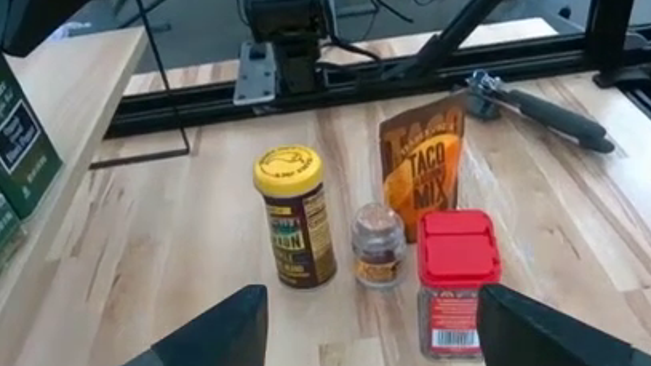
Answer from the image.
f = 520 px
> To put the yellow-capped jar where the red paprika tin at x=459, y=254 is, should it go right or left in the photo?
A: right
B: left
A: right
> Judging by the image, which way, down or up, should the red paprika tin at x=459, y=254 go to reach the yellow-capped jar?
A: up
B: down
A: up
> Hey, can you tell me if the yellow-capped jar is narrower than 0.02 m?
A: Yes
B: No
B: No
